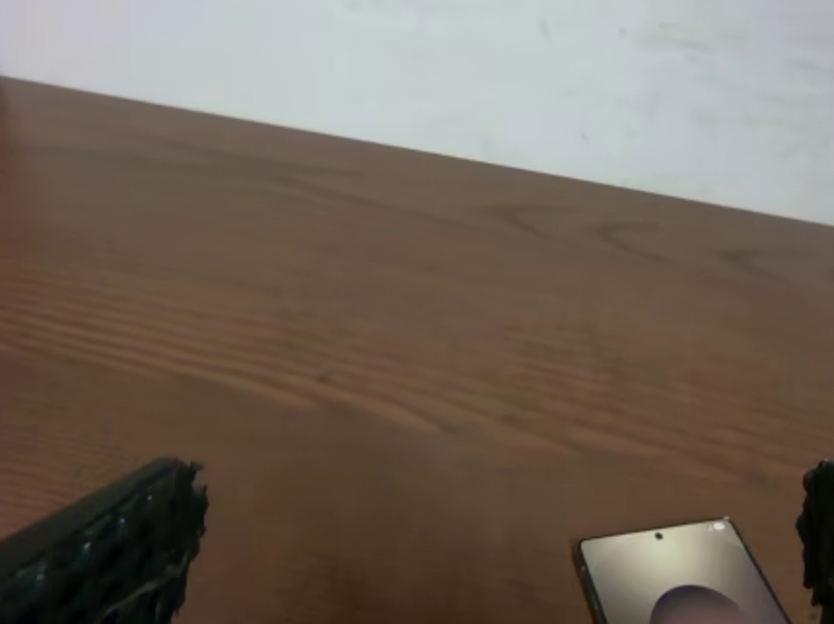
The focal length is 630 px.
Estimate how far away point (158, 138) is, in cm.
56.1
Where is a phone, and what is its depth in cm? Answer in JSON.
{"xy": [669, 574], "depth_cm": 26.1}
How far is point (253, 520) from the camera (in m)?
0.27
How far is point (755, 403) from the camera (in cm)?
37.7
